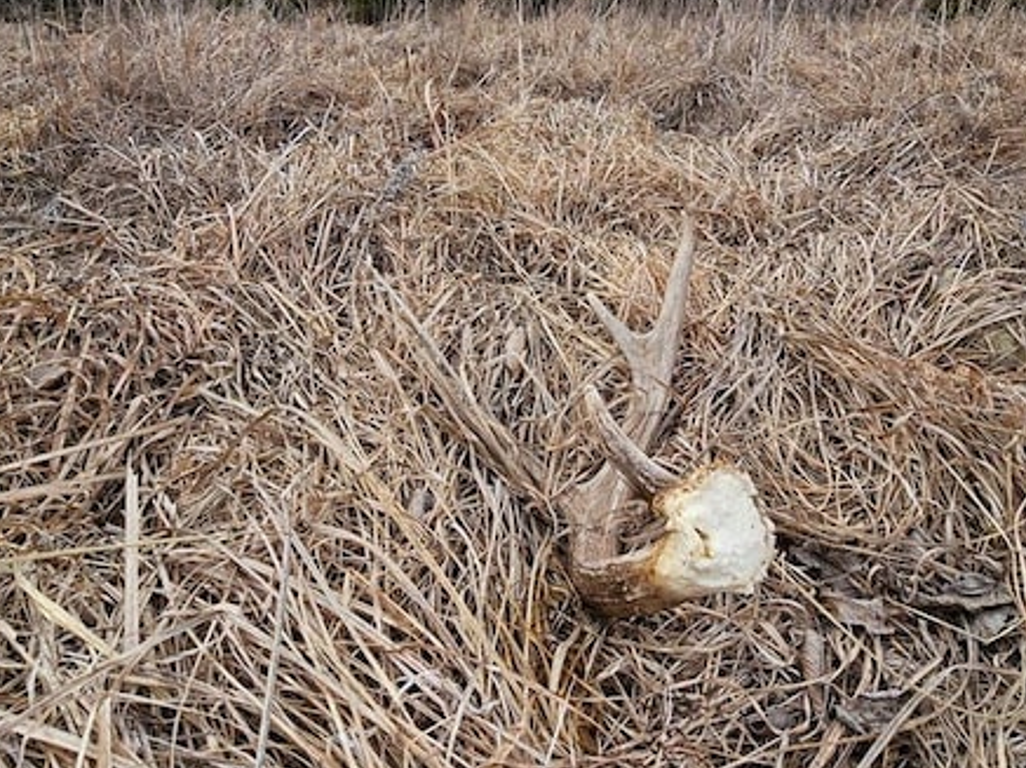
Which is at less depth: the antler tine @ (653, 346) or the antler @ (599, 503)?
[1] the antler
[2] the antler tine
1

